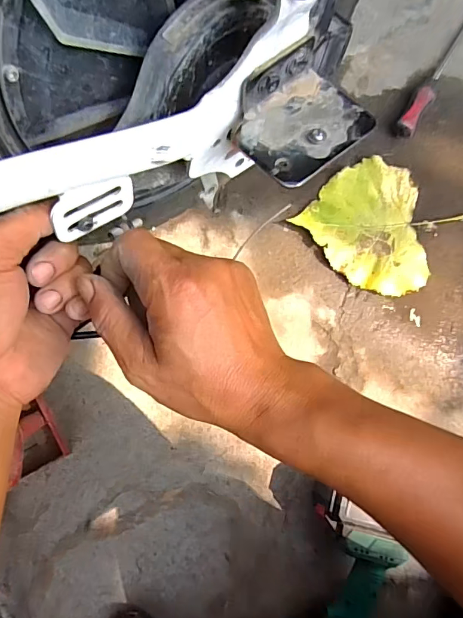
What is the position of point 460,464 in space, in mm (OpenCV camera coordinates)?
(111, 76, 213)

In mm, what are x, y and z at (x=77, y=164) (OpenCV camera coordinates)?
(-78, -72, 225)

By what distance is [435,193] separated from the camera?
66.4cm

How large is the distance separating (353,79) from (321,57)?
1.396 ft

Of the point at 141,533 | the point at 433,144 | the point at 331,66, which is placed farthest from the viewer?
the point at 433,144

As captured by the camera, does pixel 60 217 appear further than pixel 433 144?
No

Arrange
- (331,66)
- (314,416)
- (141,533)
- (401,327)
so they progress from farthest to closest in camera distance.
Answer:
(401,327) → (141,533) → (331,66) → (314,416)

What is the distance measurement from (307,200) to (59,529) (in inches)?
21.33

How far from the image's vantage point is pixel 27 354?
0.806ft

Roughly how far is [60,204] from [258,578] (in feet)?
1.622

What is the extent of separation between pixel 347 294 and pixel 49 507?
1.560 feet

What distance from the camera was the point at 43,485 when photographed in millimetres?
514

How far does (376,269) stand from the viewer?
62.6cm

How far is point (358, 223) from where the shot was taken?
0.640m

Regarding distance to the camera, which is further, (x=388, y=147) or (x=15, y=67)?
(x=388, y=147)

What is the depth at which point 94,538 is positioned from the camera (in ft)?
1.660

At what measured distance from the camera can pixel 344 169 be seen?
64.4 cm

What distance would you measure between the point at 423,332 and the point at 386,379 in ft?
0.291

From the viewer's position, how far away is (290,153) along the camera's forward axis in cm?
24.7

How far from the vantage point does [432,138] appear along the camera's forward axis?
2.258 ft

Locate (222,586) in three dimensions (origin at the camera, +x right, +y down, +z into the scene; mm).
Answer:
(-11, 340, 511)

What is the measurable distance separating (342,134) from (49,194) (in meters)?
0.159
